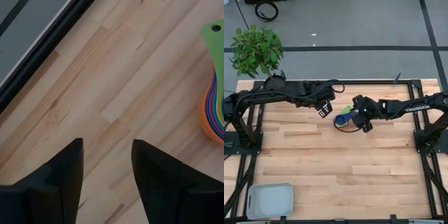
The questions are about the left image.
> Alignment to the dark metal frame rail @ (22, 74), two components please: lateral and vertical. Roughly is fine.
left 12 centimetres; up 0 centimetres
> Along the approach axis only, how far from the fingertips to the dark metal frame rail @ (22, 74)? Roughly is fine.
23 centimetres
